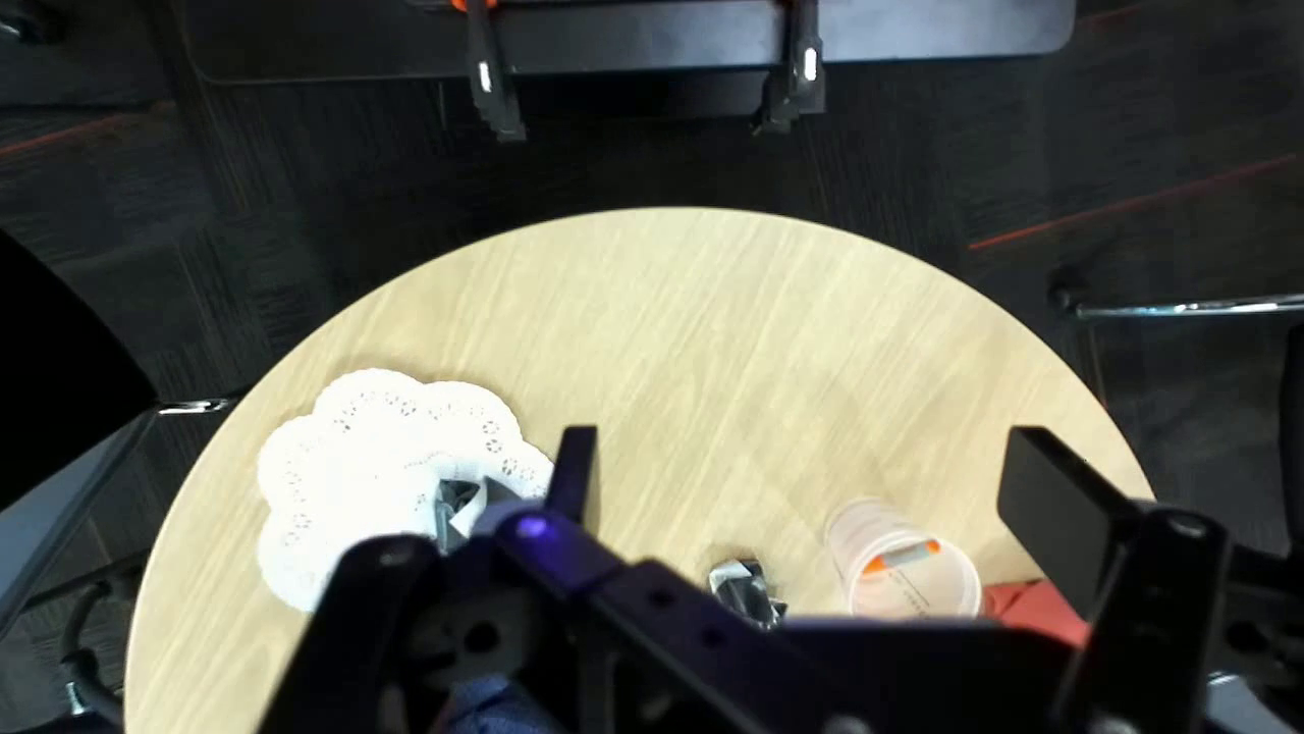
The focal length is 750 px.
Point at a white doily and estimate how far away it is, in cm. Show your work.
Position in the image: (395, 434)
Edges: (265, 523), (506, 405)
Span in pixels = sqrt((506 - 265)**2 + (523 - 405)**2) = 268 px
Real span ~ 21.0 cm
Depth = focal length * real span / span in pixels = 750 * 21.0 / 268 = 58.8 cm
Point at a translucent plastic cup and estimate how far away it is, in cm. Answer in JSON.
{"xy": [908, 574], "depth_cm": 59.1}
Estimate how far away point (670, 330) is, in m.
0.581
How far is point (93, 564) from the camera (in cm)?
135.3
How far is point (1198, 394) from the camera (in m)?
1.458
